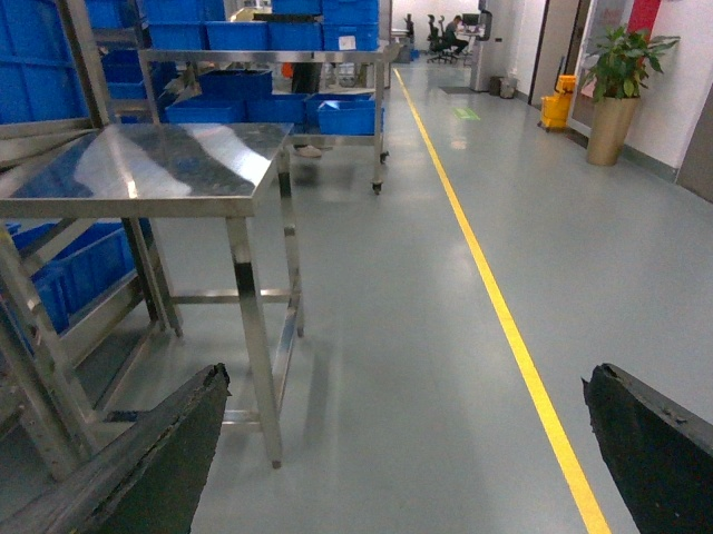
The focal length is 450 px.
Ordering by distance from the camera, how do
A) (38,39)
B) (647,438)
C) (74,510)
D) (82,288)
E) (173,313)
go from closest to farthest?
(74,510) < (647,438) < (38,39) < (82,288) < (173,313)

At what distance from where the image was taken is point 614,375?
94 mm

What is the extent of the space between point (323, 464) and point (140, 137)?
1.022 m

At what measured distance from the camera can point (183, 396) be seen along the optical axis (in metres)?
0.086

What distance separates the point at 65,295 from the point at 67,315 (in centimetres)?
6.0

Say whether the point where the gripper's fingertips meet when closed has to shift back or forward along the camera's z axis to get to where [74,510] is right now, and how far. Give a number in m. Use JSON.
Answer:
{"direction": "back", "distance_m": 0.040}

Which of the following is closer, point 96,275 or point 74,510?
point 74,510

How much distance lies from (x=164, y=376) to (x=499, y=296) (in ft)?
4.564

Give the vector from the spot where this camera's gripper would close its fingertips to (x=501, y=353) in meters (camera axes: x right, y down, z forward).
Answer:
(0.501, 0.263, 1.557)

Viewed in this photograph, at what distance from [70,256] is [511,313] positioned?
1.607 m

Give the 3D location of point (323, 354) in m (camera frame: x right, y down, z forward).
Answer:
(-0.148, 0.287, 1.647)

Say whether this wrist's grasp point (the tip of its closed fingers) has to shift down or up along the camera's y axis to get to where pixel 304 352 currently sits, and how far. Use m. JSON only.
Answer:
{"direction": "down", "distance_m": 0.258}

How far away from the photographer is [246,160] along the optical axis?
1.008 meters

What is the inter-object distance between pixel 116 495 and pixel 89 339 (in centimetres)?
150.2

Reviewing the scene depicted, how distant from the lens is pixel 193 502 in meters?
0.086

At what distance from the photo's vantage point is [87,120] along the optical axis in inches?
51.14

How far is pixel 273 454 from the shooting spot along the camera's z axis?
3.918 feet

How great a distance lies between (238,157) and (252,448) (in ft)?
2.663

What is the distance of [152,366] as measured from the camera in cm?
157.8

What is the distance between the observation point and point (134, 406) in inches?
55.87

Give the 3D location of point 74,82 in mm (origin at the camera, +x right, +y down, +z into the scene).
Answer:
(-833, -558, 1283)

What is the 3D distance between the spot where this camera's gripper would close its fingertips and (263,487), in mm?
1231

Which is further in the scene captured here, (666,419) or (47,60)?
(47,60)

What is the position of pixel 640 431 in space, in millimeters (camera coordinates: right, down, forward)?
(52, 29, 84)

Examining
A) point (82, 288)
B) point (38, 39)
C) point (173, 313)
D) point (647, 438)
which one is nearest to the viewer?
point (647, 438)

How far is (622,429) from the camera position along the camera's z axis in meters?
0.088

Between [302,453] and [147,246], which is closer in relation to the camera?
[302,453]
